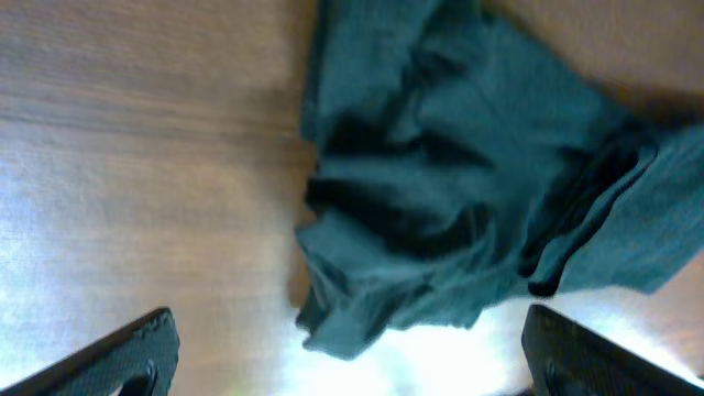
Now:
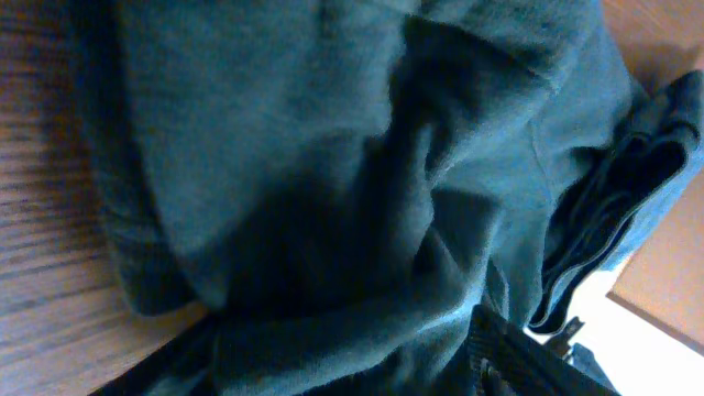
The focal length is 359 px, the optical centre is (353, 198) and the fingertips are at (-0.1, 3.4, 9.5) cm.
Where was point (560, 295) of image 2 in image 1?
[554, 262]
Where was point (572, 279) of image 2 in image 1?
[567, 250]
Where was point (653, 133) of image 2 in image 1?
[630, 145]
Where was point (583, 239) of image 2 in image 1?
[569, 217]
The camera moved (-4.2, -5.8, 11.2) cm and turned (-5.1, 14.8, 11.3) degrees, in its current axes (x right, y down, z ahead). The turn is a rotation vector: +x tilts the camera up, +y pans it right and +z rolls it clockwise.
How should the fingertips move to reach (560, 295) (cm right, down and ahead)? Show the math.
Match in image 1: (554, 262)
Lens distortion: small
Without the rotation = (554, 262) rotated by (5.1, -14.8, -11.3) degrees = (449, 197)
Disparity in x = 449 - 560 = -111 px
Pixels from centre = 449 - 353 = 96 px
Depth = (focal length · move right - pixels from centre · move ahead) / disparity = (359 · (-4.2) - 96 · 11.2) / (-111) = (-1507.8 - 1075.2) / (-111) = -2583 / (-111) = 23.3 cm
Right of the camera ≈ 13.6 cm
Down from the camera ≈ 6.3 cm
From the fingertips = (right, down, depth) - fingertips = (13.6, 6.3, 23.3) - (-0.1, 3.4, 9.5) = (13.7, 2.9, 13.8) cm
Between the fingers? no
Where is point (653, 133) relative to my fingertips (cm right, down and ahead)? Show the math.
Match in image 1: (630, 145)
Lens distortion: small
Without the rotation = (630, 145) rotated by (5.1, -14.8, -11.3) degrees = (493, 83)
Disparity in x = 493 - 653 = -160 px
Pixels from centre = 493 - 353 = 140 px
Depth = (focal length · move right - pixels from centre · move ahead) / disparity = (359 · (-4.2) - 140 · 11.2) / (-160) = (-1507.8 - 1568) / (-160) = -3075.8 / (-160) = 19.2 cm
Right of the camera ≈ 16.3 cm
Down from the camera ≈ -3.5 cm
From the fingertips = (right, down, depth) - fingertips = (16.3, -3.5, 19.2) - (-0.1, 3.4, 9.5) = (16.4, -6.9, 9.7) cm
Between the fingers? no
